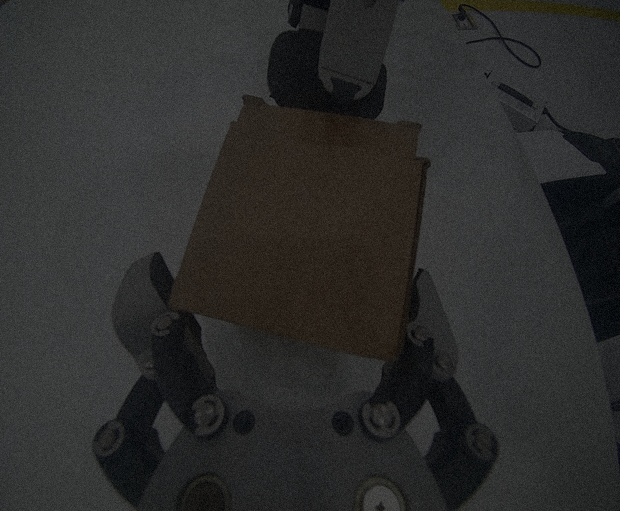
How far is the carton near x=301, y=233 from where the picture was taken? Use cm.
approx. 8.4 centimetres
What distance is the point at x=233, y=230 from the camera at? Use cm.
approx. 8.5 centimetres
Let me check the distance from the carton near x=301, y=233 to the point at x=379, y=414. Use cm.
approx. 5.8 centimetres
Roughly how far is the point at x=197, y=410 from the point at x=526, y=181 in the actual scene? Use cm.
approx. 26.7 centimetres
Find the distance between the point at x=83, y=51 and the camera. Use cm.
approx. 21.7 centimetres
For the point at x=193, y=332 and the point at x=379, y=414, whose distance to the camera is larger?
the point at x=193, y=332
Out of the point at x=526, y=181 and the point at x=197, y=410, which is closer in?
the point at x=197, y=410
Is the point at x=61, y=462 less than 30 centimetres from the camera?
yes
